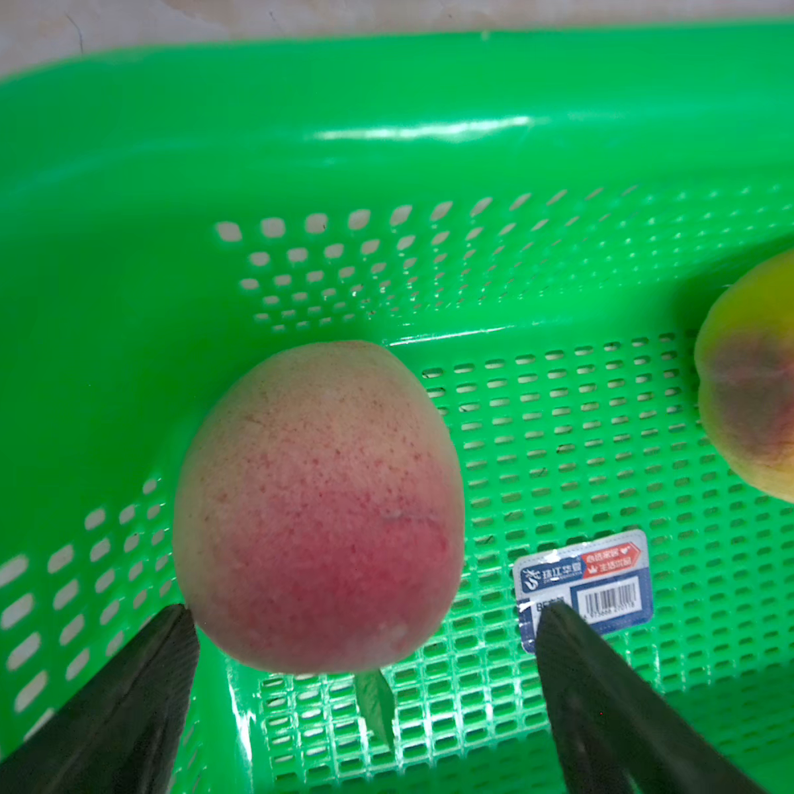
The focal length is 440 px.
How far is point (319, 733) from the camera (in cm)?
15.6
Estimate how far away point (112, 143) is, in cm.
5.1
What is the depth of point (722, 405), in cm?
14.9
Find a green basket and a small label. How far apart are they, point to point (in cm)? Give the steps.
Green basket: pixel (503, 205), depth ≈ 7.7 cm
Small label: pixel (595, 574), depth ≈ 16.5 cm
Difference in the image plane ≈ 11.4 cm
Depth difference = 16.5 - 7.7 = 8.8 cm
Distance = √(difference in the image plane² + depth difference²) = √(11.4² + 8.8²) = 14.4 cm
